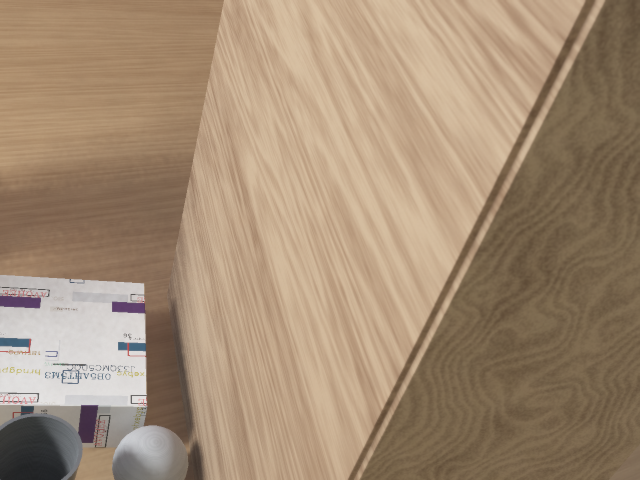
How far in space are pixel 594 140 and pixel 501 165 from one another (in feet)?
0.108

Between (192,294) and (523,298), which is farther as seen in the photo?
(192,294)

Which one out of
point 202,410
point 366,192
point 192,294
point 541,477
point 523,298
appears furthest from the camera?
point 192,294

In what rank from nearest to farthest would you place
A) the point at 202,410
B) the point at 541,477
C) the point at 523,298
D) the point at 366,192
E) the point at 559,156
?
the point at 559,156, the point at 523,298, the point at 366,192, the point at 541,477, the point at 202,410

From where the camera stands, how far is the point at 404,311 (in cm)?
34.8

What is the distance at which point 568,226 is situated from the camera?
0.999 feet

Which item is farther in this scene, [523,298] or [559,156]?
[523,298]

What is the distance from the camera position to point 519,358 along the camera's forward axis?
1.176ft

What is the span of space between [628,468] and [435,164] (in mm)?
711

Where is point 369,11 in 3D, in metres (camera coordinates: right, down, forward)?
(0.025, -0.114, 0.394)

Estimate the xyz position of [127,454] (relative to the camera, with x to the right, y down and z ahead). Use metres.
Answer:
(-0.166, 0.185, 0.683)

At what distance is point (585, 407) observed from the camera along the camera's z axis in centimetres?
40.4

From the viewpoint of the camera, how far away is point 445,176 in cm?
31.8

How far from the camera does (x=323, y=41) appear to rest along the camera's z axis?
45.4cm

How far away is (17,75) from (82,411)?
66.2 centimetres

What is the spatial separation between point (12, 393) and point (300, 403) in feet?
1.110

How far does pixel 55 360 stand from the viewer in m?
0.728

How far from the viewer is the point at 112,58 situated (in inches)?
50.57

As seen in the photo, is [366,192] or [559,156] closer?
[559,156]

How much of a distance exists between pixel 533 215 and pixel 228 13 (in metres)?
0.449

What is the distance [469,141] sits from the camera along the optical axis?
30.1cm

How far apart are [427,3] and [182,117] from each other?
91.1 cm

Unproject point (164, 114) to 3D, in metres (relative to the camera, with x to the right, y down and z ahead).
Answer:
(-0.236, -0.190, 1.200)
